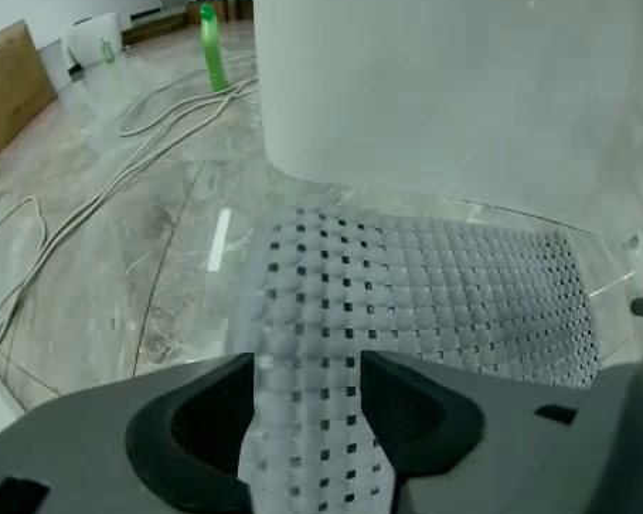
Query: How far back is the hose at (x=166, y=118) relative to the spot at pixel (x=121, y=174), as seen by the camera?
Result: 9.3cm
Query: How far back is the spot at pixel (x=494, y=276) relative to the spot at pixel (x=388, y=81), as seen by the camera?
Result: 9.0cm
Query: How far back is the spot at pixel (x=231, y=135) relative to the spot at pixel (x=350, y=218), as seen by the camera?
Result: 6.4cm
Query: How far back is the spot at pixel (x=446, y=183) relative to the spot at pixel (x=201, y=232), as seen by the camera?
Result: 5.4cm
Query: I'd like to know the distance between the spot at pixel (x=121, y=174) and the hose at (x=166, y=118).
Result: 20.2cm
Query: Report the point-to-point distance between the spot at pixel (x=388, y=81) and the spot at pixel (x=201, y=232).
Result: 28.5cm
Query: Please give distance of the spot at pixel (x=494, y=276) from the spot at pixel (x=231, y=135).
Result: 50.9cm
